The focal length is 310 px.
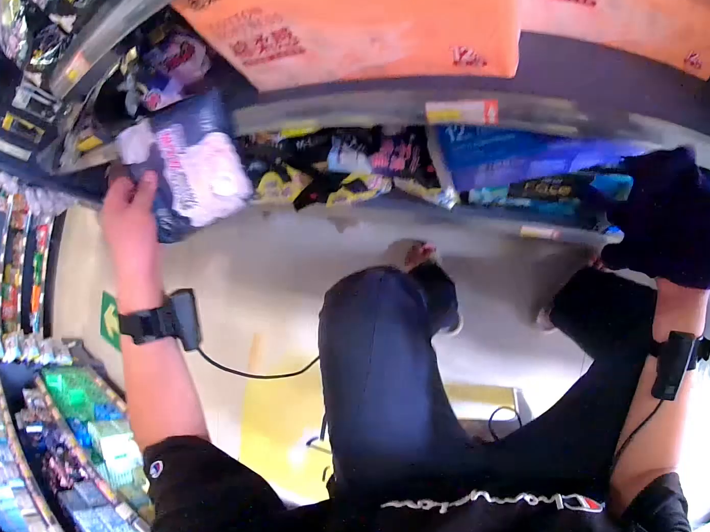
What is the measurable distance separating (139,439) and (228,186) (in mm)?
323

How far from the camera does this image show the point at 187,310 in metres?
0.307

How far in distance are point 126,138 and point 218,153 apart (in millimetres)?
123

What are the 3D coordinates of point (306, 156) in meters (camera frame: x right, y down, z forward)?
(-0.106, -0.233, 0.635)

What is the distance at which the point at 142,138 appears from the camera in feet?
0.914

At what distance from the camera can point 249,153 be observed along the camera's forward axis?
0.647 metres

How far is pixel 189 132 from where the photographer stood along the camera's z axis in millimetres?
299

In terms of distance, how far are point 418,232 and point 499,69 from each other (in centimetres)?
56.8

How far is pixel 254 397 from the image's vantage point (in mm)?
992

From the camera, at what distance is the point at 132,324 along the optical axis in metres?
0.263

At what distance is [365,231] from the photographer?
3.081 feet

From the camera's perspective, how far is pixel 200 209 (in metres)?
0.334

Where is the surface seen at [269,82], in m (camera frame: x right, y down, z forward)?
(-0.141, -0.291, 0.424)

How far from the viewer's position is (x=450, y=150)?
401mm

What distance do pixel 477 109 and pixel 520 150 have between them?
9.4 centimetres

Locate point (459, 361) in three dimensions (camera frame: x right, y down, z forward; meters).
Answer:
(0.311, 0.292, 0.874)
